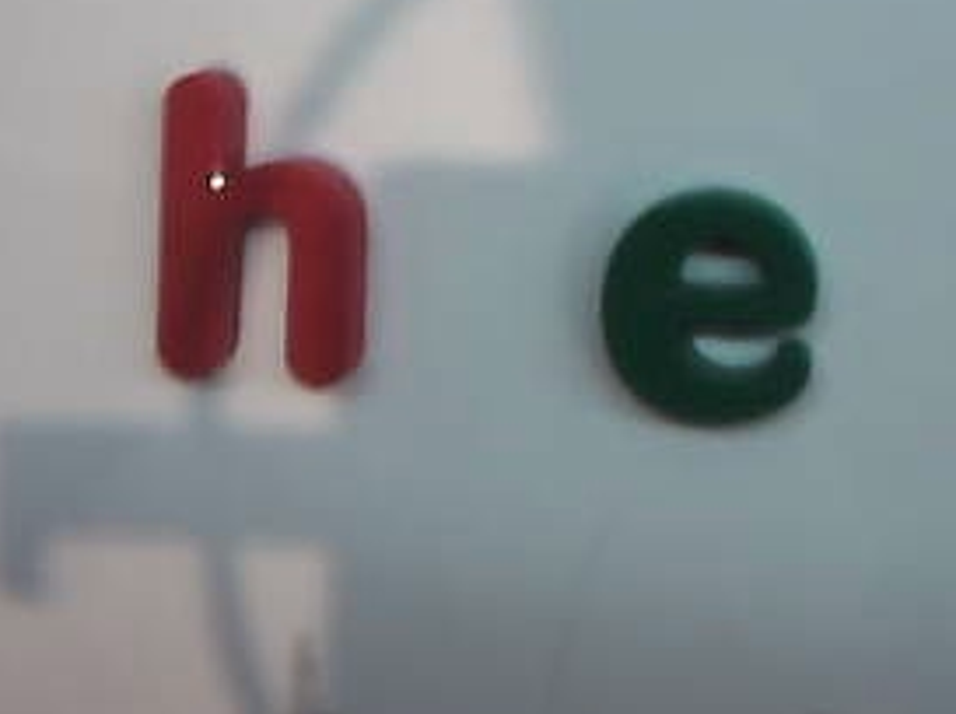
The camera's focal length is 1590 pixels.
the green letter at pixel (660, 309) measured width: 2.1 cm
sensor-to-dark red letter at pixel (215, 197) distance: 16.3 cm
